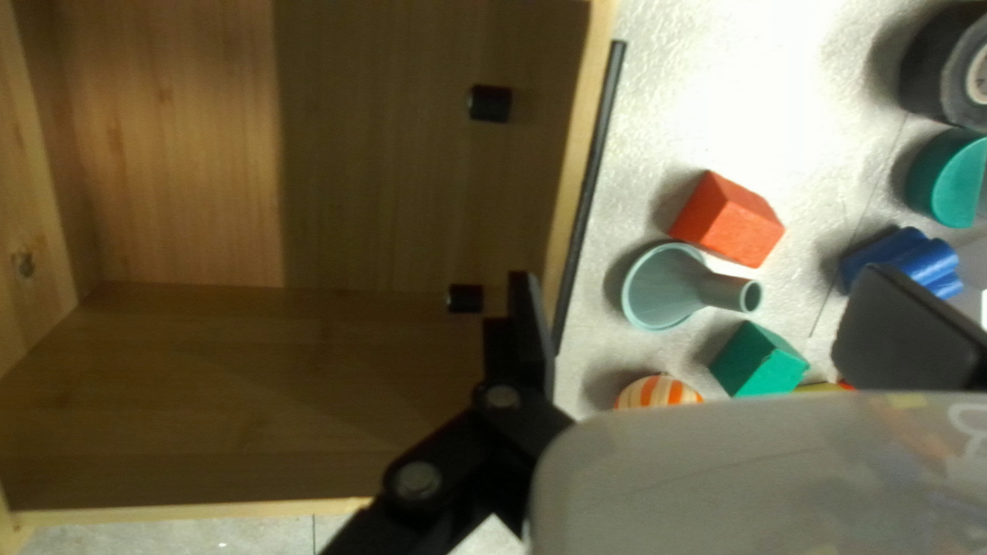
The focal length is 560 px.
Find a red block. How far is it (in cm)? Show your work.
Position in the image: (728, 219)
Edges: (687, 201), (774, 246)
Apparent size = √((774 − 687)² + (246 − 201)²) = 98 px
True size ≈ 4.8 cm
Depth = focal length × true size ÷ apparent size = 560 × 4.8 ÷ 98 = 27.4 cm
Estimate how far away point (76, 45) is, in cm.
21.5
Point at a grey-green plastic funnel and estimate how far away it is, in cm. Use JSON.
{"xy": [657, 288], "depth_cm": 30.7}
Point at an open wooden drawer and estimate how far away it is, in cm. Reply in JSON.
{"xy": [360, 205], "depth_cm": 25.6}
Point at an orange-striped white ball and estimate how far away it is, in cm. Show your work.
Position in the image: (657, 392)
Edges: (619, 393), (691, 388)
Apparent size = √((691 − 619)² + (393 − 388)²) = 72 px
True size ≈ 4.0 cm
Depth = focal length × true size ÷ apparent size = 560 × 4.0 ÷ 72 = 31.1 cm
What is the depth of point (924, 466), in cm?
7.1
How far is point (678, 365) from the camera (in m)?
0.35
